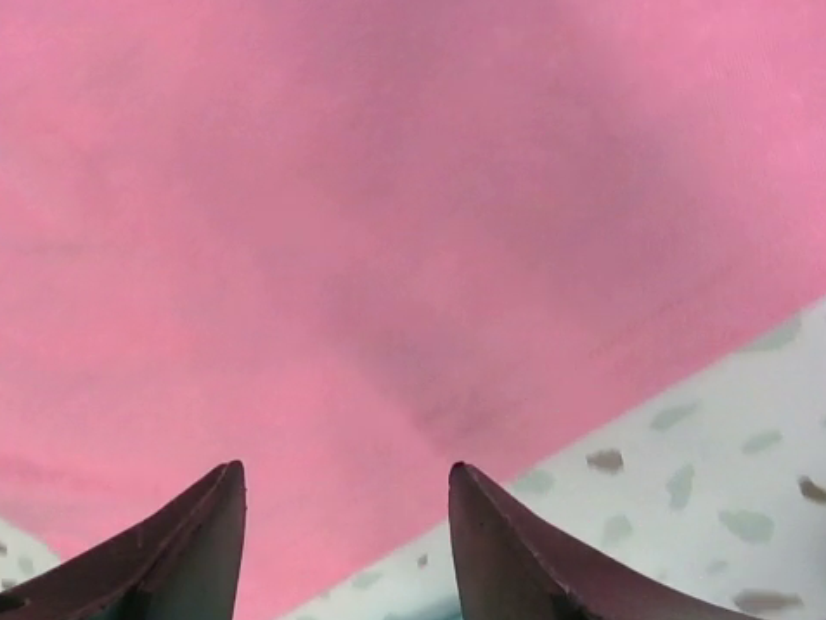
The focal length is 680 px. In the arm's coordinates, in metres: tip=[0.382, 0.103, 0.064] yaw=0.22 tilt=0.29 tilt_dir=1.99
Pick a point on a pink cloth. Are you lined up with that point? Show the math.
Pink cloth: pixel (343, 229)
Where the gripper would land: (357, 355)
Error right in the picture: about -0.004 m
Error up in the picture: about 0.038 m
Picture right, in the arm's axes = (cos(yaw), sin(yaw)) = (cos(0.22), sin(0.22)) = (0.976, 0.218)
Picture up, in the arm's axes = (-sin(yaw), cos(yaw)) = (-0.218, 0.976)
Move = error right * picture right + error up * picture up = -0.004 * (0.976, 0.218) + 0.038 * (-0.218, 0.976) = (-0.012, 0.036) m
Goal = tip + move = (0.382, 0.103) + (-0.012, 0.036) = (0.370, 0.139) m
Distance to move = sqrt((-0.012)^2 + 0.036^2) = 0.038 m
Lined up (within 0.02 m)? 0.038 >= 0.02, so no
